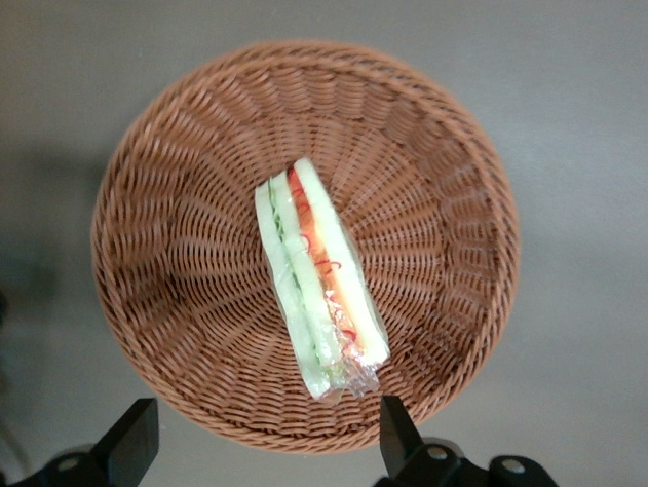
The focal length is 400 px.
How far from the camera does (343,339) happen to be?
21.3 centimetres

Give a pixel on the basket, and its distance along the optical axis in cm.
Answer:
[180, 254], 31.1 cm

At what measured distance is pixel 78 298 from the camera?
0.336 metres

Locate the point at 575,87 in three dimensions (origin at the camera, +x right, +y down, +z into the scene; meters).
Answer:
(0.190, -0.117, 0.299)

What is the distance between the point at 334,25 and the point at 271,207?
142mm

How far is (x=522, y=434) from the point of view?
36.6cm

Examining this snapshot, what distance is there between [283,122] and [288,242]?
9.7cm

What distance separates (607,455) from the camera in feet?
1.218

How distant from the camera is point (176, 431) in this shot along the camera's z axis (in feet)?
1.197

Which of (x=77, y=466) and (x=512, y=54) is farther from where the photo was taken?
(x=512, y=54)

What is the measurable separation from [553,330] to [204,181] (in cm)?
31.6

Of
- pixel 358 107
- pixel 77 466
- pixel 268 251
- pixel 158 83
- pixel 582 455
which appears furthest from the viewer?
pixel 582 455

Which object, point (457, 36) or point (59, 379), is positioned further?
point (59, 379)

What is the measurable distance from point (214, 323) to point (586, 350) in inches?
12.76

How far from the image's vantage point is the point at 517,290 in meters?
0.335

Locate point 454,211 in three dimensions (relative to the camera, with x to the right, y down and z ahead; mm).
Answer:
(96, -24, 294)

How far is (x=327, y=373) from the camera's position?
0.685 ft

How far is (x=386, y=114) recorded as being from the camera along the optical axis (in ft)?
0.891
